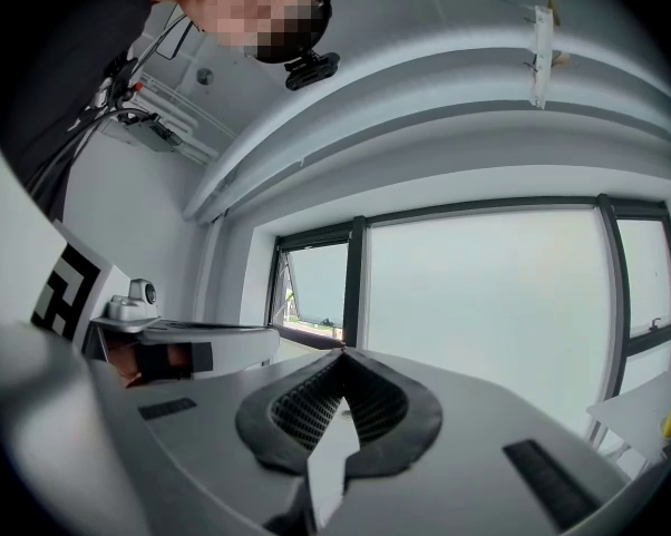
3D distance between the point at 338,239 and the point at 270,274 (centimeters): 75.8
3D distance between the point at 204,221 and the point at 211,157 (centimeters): 78.5
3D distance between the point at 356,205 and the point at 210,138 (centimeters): 216.2
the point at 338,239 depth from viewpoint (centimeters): 117.3
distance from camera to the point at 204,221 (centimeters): 162.8
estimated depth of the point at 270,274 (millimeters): 1514
